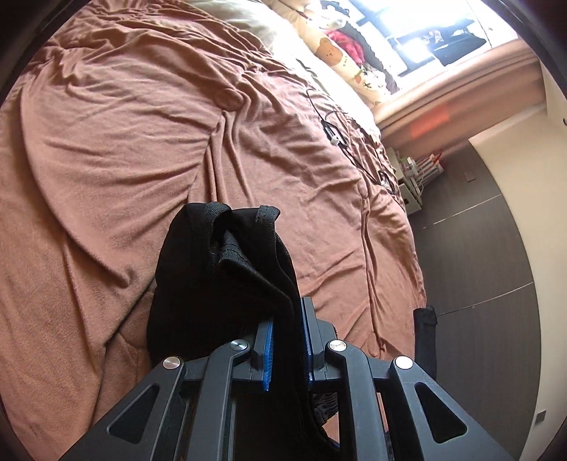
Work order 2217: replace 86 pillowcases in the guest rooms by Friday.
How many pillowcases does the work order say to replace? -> The work order says to replace 86 pillowcases.
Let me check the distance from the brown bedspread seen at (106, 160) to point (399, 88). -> about 1806mm
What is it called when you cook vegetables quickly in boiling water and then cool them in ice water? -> Blanching
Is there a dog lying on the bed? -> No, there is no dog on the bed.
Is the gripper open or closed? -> Partly open
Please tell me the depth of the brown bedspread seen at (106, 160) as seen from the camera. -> about 162mm
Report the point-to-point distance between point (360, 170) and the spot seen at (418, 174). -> about 1224mm
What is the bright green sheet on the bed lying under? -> The sheet is brownish pink, not green; dark clothing lies on it.
